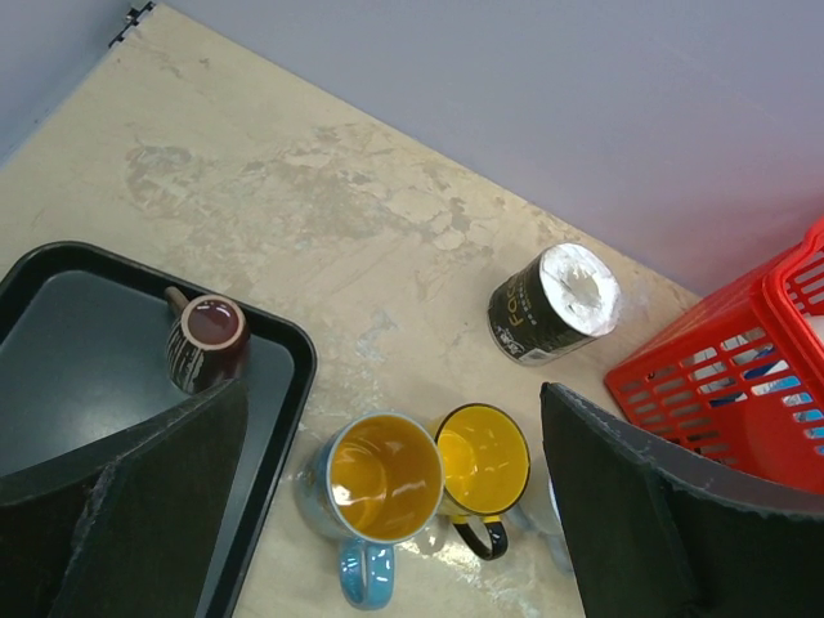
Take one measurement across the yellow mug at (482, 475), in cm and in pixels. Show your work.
Physical size ≈ 12.0 cm
Edges: (473, 403), (494, 557)
Size in the image = √((494 − 473)² + (557 − 403)²) = 155 px
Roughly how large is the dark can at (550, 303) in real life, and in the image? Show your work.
Physical size ≈ 13.9 cm
Edges: (491, 334), (612, 273)
Size in the image = √((612 − 491)² + (334 − 273)²) = 136 px
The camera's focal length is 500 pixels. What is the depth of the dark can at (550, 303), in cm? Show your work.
Distance = focal length × physical size ÷ size in the image = 500 × 13.9 ÷ 136 = 51.1 cm
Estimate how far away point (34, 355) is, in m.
0.376
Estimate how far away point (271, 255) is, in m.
0.485
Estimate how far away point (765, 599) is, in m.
0.057
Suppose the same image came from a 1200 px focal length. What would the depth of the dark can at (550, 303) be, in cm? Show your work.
Distance = focal length × physical size ÷ size in the image = 1200 × 13.9 ÷ 136 = 122.6 cm
